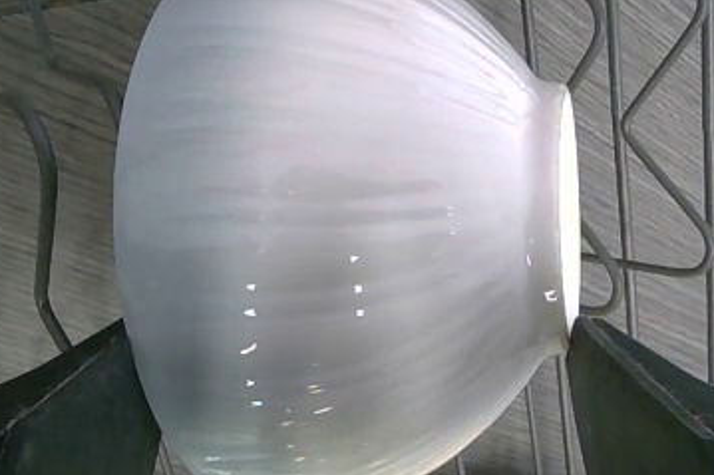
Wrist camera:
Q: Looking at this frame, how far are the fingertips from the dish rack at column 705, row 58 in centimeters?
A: 21.2
